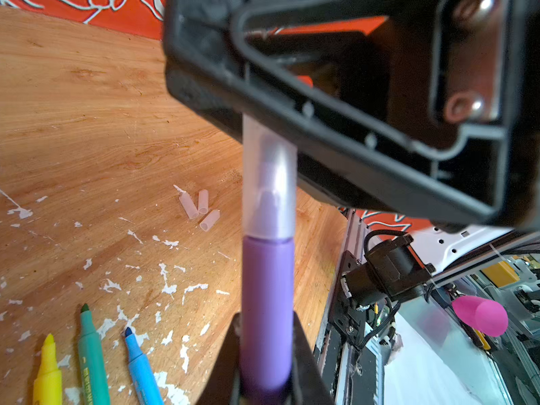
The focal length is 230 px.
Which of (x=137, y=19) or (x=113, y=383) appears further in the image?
(x=137, y=19)

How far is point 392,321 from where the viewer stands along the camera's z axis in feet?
1.562

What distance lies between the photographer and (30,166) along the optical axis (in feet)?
0.775

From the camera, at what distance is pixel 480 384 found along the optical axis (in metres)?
0.560

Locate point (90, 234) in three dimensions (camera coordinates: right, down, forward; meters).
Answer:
(-0.194, 0.032, 0.236)

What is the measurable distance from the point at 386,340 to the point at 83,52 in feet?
2.476

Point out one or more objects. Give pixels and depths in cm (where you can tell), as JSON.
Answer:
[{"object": "cap", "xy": [269, 182]}, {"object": "purple pen", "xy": [267, 280]}, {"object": "yellow pen", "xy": [48, 368], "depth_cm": 16.1}]

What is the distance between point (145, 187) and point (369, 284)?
0.396 metres

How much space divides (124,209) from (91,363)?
156 mm

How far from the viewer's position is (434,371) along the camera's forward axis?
18.98 inches

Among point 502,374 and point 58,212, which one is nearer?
point 58,212

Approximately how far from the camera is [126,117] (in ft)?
1.205

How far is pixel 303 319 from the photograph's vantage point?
13.85 inches

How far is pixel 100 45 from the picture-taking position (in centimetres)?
44.0

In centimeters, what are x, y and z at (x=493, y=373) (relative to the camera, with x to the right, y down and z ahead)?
(58.4, 42.0, 64.1)

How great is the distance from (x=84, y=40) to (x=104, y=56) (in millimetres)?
44

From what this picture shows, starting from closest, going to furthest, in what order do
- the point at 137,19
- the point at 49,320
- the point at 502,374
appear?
the point at 49,320 < the point at 137,19 < the point at 502,374

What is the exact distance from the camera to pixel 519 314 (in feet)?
3.239
